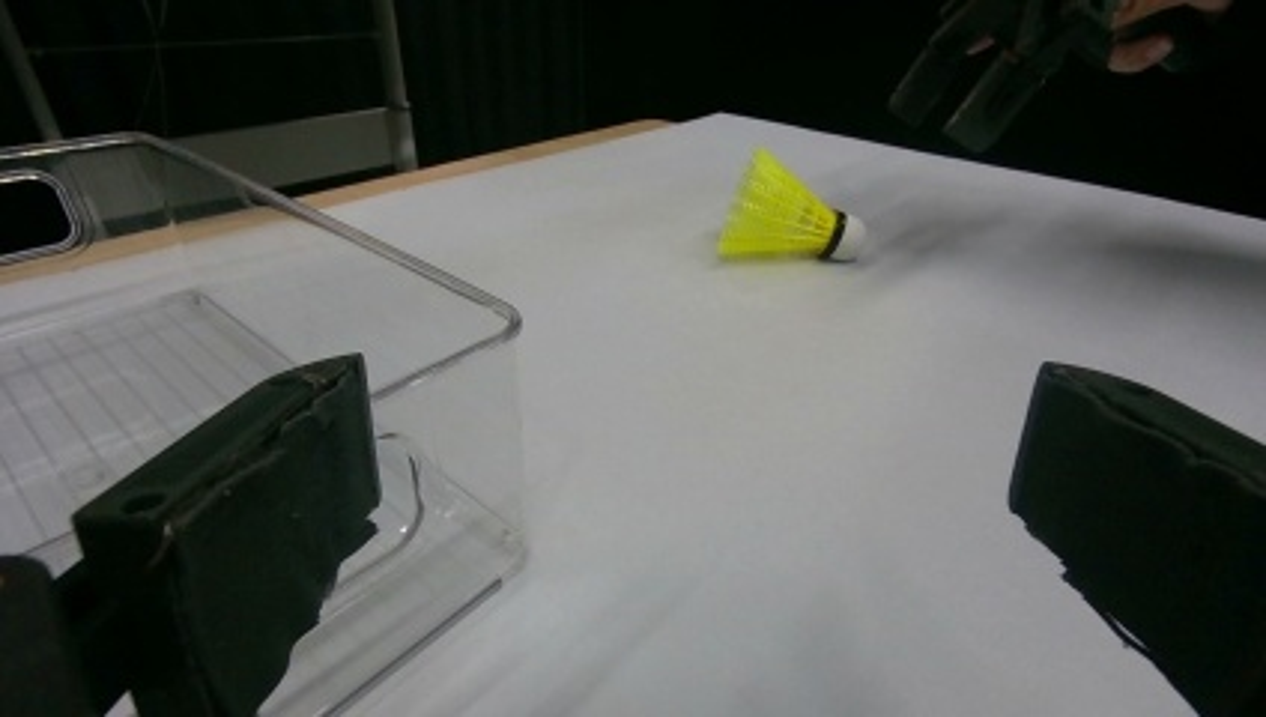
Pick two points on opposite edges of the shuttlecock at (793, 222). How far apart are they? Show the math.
Real size ~ 7.7 cm
Edge pixels: (737, 200), (859, 249)
Size in the image = sqrt((859 - 737)**2 + (249 - 200)**2) = 131 px
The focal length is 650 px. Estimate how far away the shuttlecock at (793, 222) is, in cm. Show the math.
Depth = focal length * real size / size in the image = 650 * 7.7 / 131 = 38.2 cm
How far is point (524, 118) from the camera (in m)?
1.51
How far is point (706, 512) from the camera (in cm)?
20.8
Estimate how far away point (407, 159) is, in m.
1.32
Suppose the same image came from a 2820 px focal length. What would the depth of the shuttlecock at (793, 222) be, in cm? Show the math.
Depth = focal length * real size / size in the image = 2820 * 7.7 / 131 = 165.8 cm
